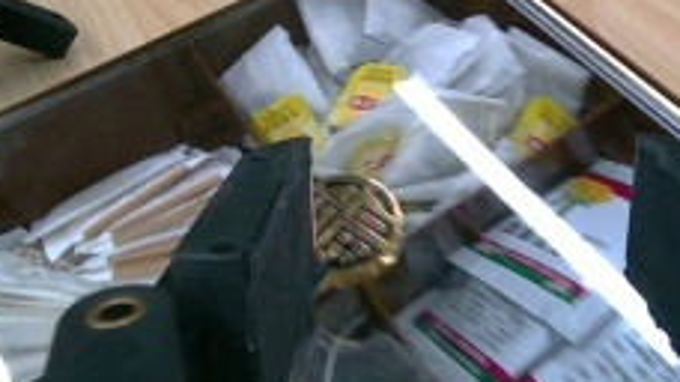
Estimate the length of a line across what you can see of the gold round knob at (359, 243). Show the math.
True span ~ 3.1 cm
Edges: (359, 177), (359, 285)
Span in the image = 285 - 177 = 108 px
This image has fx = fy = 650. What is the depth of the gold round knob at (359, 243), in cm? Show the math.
Distance = focal length * true span / span in the image = 650 * 3.1 / 108 = 18.7 cm
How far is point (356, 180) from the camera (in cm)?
19.1
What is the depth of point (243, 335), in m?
0.070
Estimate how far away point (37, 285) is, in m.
0.216
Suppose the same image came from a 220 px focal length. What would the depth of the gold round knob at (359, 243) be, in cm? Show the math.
Distance = focal length * true span / span in the image = 220 * 3.1 / 108 = 6.3 cm
